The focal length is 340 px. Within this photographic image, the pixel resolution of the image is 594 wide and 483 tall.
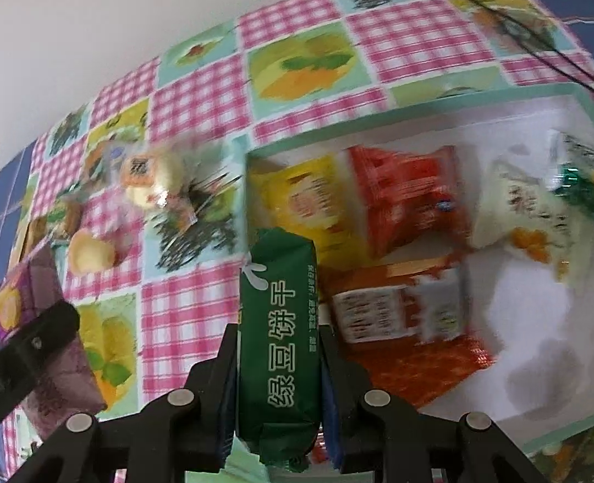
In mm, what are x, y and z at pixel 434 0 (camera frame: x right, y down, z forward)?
(162, -272, 291)

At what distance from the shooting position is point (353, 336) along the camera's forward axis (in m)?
0.170

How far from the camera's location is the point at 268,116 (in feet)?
0.964

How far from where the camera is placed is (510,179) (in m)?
0.189

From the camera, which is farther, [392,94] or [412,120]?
[392,94]

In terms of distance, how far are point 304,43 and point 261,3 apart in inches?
5.14

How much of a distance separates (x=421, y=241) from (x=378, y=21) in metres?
0.261

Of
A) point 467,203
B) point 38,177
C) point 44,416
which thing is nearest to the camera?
point 44,416

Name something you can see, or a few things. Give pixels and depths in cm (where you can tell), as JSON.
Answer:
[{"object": "small green-and-white packet", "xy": [593, 181]}, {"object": "red packet", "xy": [411, 197], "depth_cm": 17.4}, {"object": "red-and-white packet", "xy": [400, 314], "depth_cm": 16.0}, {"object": "yellow packet", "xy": [307, 203], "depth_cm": 18.9}, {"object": "dark green biscuit packet", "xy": [279, 336], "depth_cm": 9.7}]

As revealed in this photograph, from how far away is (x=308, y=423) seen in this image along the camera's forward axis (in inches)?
3.36

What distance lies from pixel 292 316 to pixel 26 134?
670mm

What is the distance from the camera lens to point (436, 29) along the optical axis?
0.272 meters

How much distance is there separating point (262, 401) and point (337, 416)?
2.4cm

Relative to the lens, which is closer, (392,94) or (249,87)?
(392,94)

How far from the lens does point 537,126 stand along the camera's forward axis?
209 millimetres

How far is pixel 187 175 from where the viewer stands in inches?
11.23

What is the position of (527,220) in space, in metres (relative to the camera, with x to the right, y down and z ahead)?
(0.142, -0.013, 0.173)

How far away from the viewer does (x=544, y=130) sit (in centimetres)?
20.6
